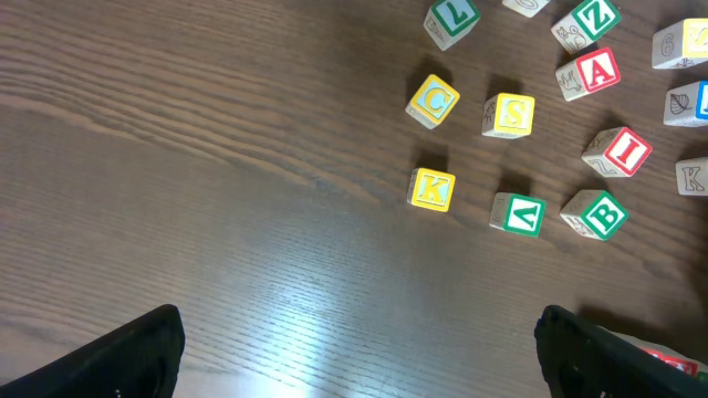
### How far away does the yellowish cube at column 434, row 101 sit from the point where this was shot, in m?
about 0.283 meters

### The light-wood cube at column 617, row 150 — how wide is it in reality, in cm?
about 4.1 centimeters

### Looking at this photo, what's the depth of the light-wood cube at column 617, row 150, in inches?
about 11.2 inches

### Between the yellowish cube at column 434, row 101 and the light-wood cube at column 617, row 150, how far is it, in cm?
about 15.2 centimeters

